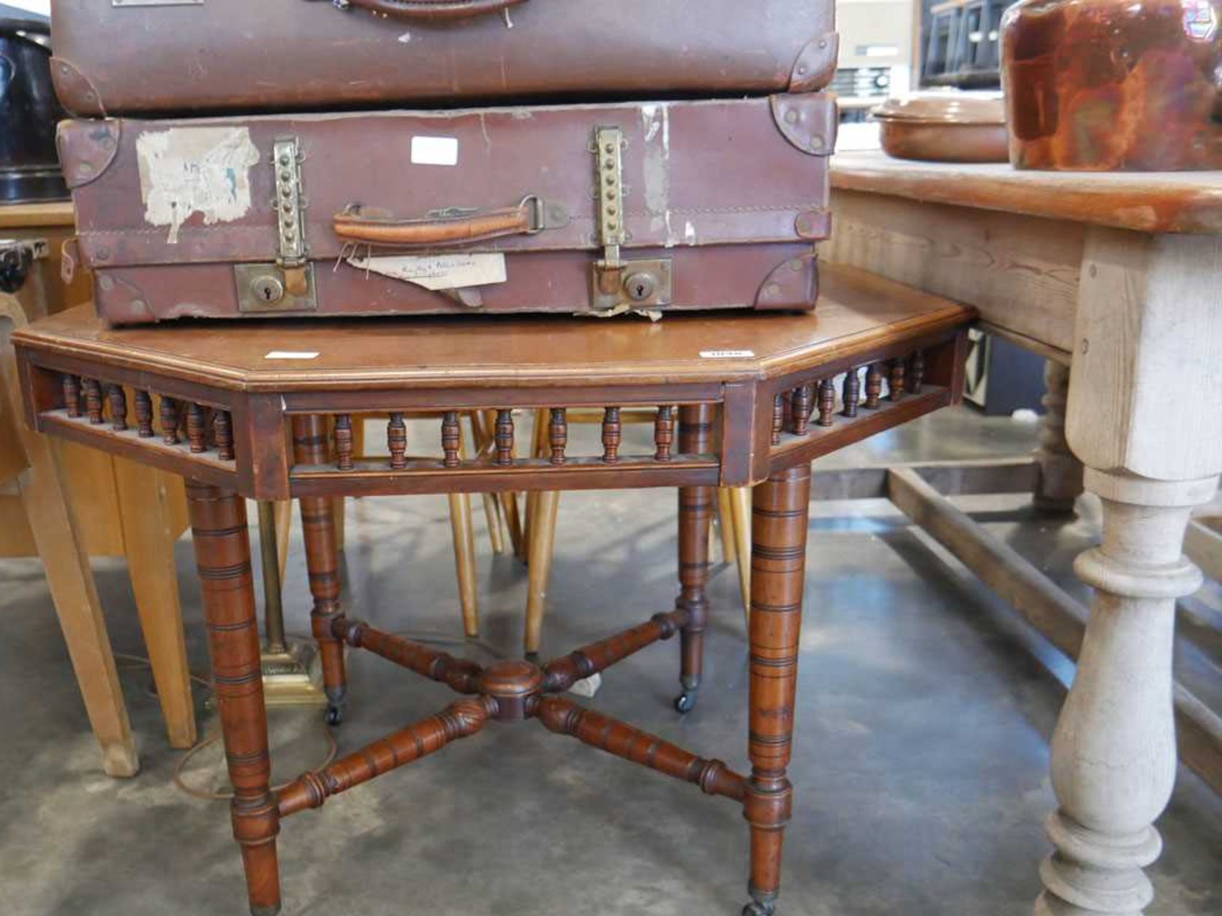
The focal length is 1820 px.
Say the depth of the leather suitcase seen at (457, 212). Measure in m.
It's roughly 1.66m from the lens.

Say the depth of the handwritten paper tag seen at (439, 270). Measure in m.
It's roughly 1.69m from the lens.

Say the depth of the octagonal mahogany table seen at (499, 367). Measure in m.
It's roughly 1.53m from the lens.

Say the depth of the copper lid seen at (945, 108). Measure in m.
It's roughly 2.13m from the lens.

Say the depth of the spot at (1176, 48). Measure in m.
It's roughly 1.47m from the lens.

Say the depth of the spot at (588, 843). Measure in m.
It's roughly 2.02m from the lens.

